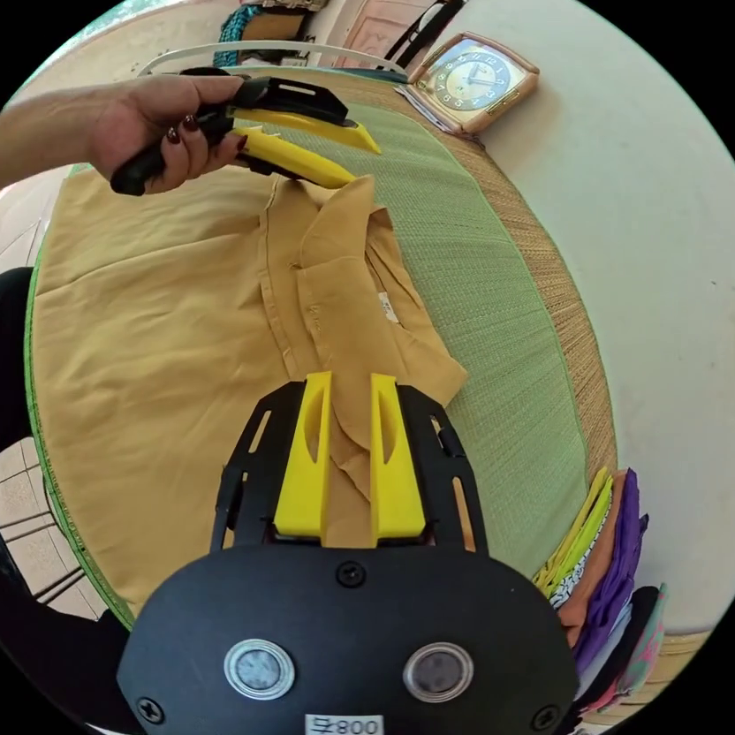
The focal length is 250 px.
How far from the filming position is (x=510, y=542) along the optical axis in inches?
10.17

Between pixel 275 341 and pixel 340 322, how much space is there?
0.183 ft

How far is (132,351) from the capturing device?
146 millimetres

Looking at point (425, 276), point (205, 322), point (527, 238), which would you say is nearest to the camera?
point (205, 322)

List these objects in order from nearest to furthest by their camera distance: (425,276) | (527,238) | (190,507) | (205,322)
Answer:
(190,507), (205,322), (425,276), (527,238)

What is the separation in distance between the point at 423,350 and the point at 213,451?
0.20 meters

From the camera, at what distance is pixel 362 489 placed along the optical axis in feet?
0.63

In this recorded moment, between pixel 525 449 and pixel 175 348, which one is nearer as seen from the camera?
pixel 175 348

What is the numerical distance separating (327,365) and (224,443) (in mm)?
101

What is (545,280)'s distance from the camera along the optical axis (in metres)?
0.45

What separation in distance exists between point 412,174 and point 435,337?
31.7 centimetres

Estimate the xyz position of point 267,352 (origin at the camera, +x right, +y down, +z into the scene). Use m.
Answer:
(-0.081, -0.012, 0.190)

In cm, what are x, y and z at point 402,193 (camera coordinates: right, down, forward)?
(5.7, -27.2, 33.5)

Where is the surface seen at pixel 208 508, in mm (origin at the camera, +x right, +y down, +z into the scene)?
(-119, 105, 144)

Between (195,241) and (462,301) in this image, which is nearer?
(195,241)

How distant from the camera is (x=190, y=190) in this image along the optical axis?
7.67 inches

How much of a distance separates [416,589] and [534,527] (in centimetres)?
39.9

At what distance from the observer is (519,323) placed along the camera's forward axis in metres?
0.36

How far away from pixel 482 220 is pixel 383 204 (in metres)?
0.22

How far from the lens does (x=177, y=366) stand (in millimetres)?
160

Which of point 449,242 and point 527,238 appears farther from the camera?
point 527,238

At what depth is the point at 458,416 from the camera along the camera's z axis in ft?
0.89

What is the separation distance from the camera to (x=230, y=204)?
0.21 metres
